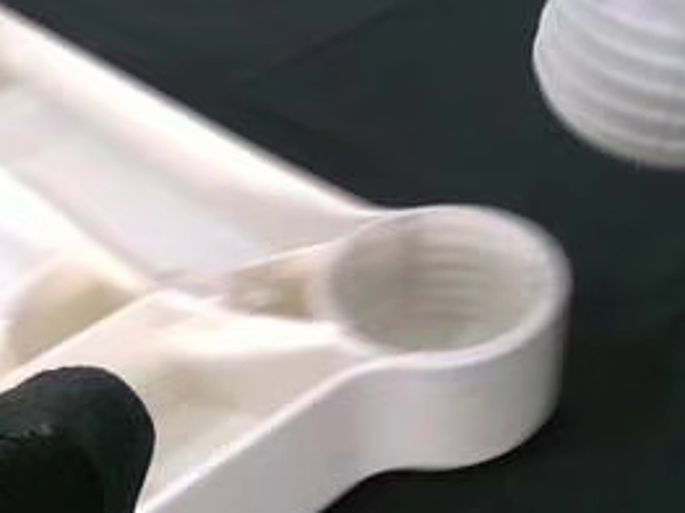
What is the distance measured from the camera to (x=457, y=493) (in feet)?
0.838

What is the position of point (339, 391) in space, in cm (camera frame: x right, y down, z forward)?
(0.0, 3.0, 23.1)

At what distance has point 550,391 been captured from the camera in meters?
0.261

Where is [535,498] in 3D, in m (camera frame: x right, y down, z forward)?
(0.047, 0.059, 0.253)

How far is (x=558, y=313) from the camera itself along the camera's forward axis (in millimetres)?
244

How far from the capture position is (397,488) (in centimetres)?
25.8

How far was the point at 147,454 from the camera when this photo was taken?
0.339 feet

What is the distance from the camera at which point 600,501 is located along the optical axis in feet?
0.824

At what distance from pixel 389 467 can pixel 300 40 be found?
0.261m

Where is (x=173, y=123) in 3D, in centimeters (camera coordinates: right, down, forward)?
(-5.6, -4.4, 35.9)

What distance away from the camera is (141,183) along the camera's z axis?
37.4 centimetres

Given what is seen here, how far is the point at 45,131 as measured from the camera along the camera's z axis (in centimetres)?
40.4

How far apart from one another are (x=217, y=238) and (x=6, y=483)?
0.270 m

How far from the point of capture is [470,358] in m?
0.236

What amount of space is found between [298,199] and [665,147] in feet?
0.463

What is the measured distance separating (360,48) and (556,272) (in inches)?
9.27
